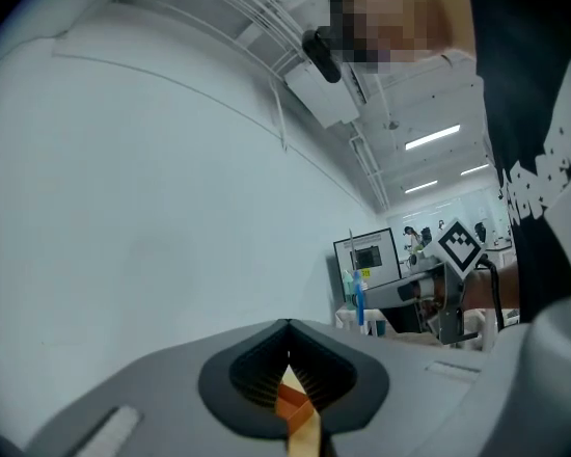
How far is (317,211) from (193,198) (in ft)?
3.26

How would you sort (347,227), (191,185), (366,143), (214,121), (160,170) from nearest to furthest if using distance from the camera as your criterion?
(160,170)
(191,185)
(214,121)
(347,227)
(366,143)

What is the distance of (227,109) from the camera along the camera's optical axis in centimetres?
85.3

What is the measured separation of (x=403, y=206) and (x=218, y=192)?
582.1 centimetres

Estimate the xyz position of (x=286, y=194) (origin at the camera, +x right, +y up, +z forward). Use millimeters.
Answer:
(3, 226, 1042)

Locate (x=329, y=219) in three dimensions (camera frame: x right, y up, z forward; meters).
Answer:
(0.430, 0.090, 1.504)

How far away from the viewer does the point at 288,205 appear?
1023 millimetres

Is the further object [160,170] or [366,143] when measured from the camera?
[366,143]

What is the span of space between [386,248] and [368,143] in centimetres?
221.1

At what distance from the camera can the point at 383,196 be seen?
431.7 centimetres

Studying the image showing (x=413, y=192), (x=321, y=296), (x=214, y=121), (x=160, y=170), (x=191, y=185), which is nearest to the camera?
(x=160, y=170)

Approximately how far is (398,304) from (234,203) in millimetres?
689

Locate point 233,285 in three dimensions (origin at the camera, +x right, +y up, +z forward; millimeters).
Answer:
(-205, -218, 568)

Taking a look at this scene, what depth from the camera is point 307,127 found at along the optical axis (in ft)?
6.61

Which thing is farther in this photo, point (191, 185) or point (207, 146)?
point (207, 146)

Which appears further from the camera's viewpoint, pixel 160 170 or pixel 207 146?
pixel 207 146

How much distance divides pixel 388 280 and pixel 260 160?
3.675ft

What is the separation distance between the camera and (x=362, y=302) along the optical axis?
193 millimetres

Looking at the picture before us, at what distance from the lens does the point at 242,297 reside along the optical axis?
22.72 inches

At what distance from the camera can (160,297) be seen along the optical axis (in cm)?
36.7

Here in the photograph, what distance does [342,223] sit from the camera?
69.70 inches

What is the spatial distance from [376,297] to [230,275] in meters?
0.53

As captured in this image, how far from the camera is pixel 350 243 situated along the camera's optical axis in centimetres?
105.5
